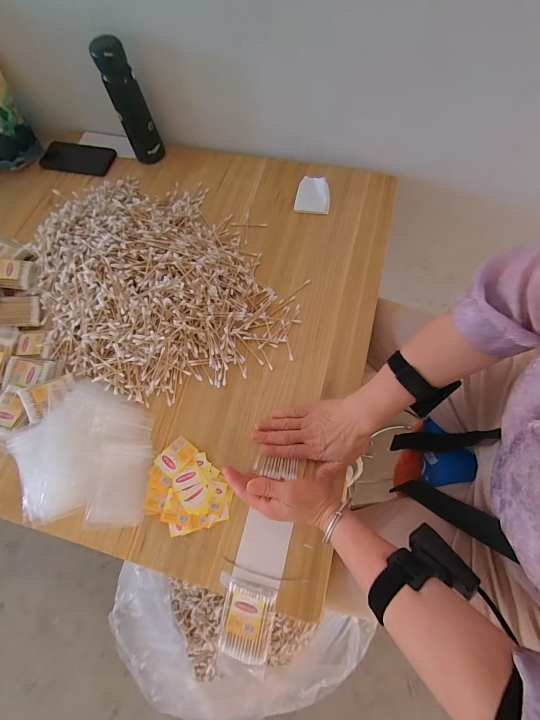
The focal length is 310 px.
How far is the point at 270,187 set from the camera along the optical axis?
1.934ft

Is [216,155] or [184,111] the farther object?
[216,155]

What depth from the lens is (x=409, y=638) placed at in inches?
10.35

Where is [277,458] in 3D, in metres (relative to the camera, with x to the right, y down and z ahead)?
(0.010, 0.139, 0.446)

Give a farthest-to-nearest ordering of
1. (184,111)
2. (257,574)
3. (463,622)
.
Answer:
1. (184,111)
2. (257,574)
3. (463,622)

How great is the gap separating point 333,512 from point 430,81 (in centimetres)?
53.4

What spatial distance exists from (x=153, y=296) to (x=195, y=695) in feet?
2.450

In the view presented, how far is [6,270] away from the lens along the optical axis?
524 millimetres

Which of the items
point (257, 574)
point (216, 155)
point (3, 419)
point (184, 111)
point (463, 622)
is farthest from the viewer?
point (216, 155)

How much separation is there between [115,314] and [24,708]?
1006mm

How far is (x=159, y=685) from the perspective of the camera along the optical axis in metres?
0.584

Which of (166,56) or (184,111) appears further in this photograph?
(184,111)

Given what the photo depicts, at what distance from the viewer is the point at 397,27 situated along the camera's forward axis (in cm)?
30.8

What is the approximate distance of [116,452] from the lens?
438 mm

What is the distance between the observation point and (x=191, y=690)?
23.76 inches

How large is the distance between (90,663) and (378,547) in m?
0.916

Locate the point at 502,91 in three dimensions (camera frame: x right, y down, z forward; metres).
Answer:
(0.309, -0.355, 0.417)

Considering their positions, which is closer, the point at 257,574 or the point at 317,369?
the point at 257,574

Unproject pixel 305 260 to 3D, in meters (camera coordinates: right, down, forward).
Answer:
(0.061, -0.173, 0.544)

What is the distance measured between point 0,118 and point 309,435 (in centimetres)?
79.9

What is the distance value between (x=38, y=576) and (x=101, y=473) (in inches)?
27.88

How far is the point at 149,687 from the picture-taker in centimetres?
56.7

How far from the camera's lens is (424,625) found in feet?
0.857
